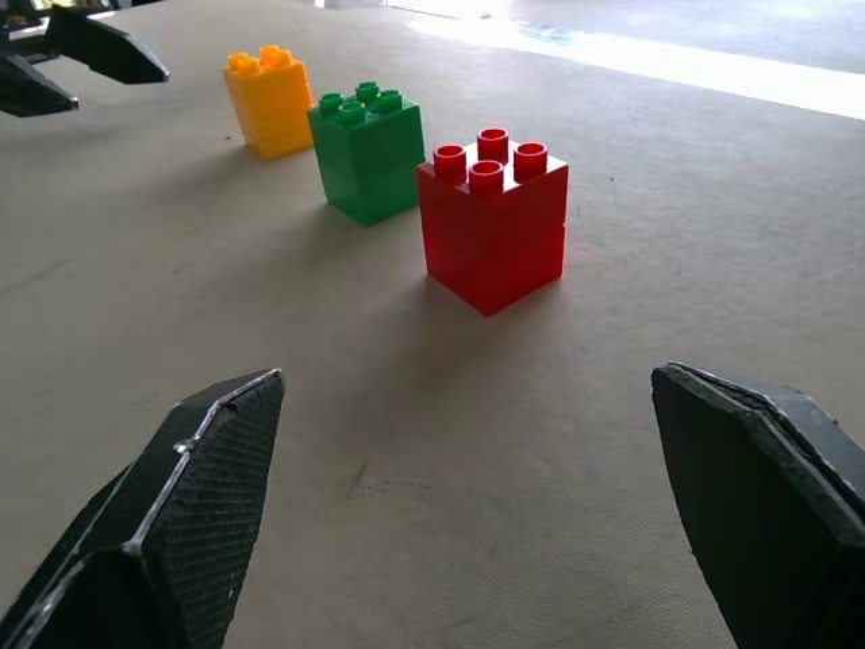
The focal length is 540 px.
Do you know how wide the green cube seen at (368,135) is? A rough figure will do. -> about 4cm
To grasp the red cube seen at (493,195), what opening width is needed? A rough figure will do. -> about 4cm
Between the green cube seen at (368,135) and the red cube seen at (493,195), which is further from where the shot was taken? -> the green cube
